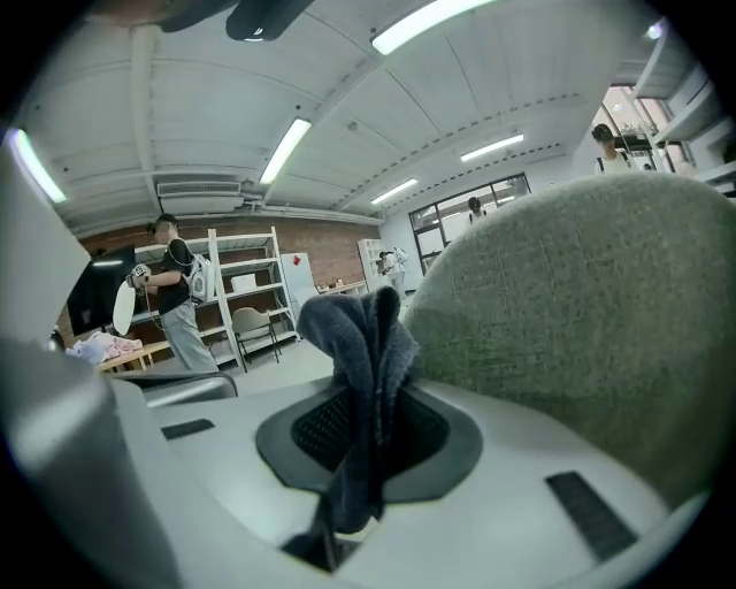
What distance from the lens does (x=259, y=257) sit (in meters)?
2.941

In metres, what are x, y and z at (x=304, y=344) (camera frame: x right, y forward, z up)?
(-1.070, 2.534, -0.824)

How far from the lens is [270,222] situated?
125.17 inches

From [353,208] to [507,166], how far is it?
4.199m

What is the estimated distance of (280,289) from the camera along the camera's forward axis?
286.9 cm

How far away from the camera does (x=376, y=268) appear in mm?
5071

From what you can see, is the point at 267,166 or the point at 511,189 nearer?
the point at 267,166

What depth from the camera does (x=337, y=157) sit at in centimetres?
245.1

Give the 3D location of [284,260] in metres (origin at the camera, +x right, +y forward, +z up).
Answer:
(-1.516, 2.770, 0.530)

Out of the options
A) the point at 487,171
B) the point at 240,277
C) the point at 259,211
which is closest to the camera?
the point at 240,277

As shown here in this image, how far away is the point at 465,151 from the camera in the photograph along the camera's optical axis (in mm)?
2742

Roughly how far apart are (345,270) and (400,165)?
2.810m

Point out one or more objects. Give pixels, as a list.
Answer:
- person (177, 300)
- cloth (366, 344)

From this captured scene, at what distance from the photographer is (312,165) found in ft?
8.156

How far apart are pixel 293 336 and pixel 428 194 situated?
484.7cm

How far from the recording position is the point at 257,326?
180.1 centimetres

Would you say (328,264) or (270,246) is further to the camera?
(328,264)

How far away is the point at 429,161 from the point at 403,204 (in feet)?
6.065
